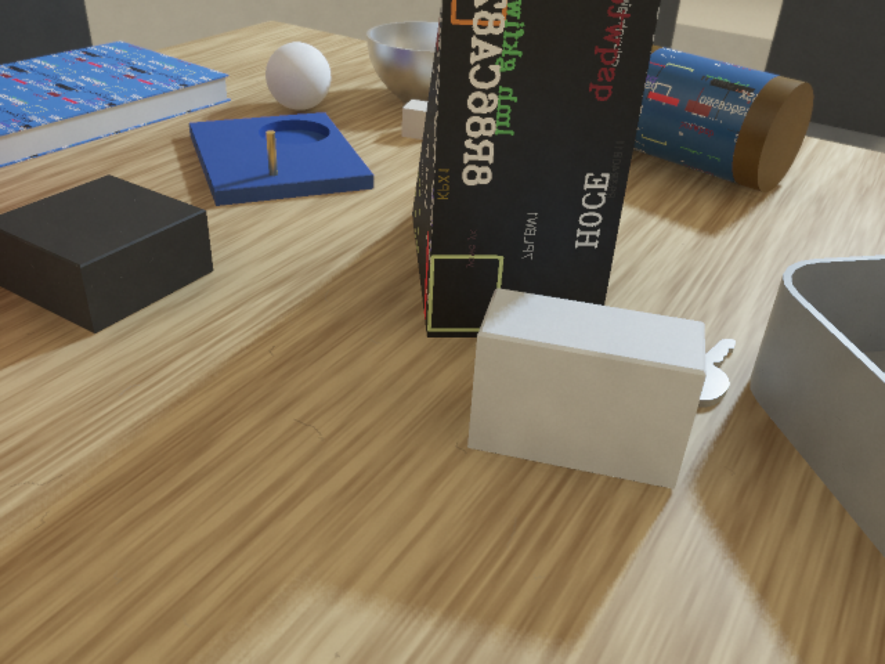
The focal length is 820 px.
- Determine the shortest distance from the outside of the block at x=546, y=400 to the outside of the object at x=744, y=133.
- 0.218 m.
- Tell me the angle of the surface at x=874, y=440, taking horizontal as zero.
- 90°.
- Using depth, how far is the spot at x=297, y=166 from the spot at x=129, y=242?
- 0.147 m.
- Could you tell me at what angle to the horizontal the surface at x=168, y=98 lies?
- 87°.
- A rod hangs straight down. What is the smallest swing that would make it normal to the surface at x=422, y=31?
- 85°.
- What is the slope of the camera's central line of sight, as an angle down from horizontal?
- 33°.
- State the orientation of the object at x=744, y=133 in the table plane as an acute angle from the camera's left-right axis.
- 43°.
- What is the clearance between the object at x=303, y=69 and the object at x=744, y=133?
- 0.150 m.
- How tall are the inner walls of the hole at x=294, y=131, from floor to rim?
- 0.007 m.
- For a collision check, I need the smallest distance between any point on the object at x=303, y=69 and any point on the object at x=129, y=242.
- 0.181 m.
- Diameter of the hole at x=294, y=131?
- 0.043 m.
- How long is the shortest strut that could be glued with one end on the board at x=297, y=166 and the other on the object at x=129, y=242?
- 0.050 m.
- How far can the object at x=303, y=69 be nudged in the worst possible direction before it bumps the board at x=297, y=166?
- 0.017 m.
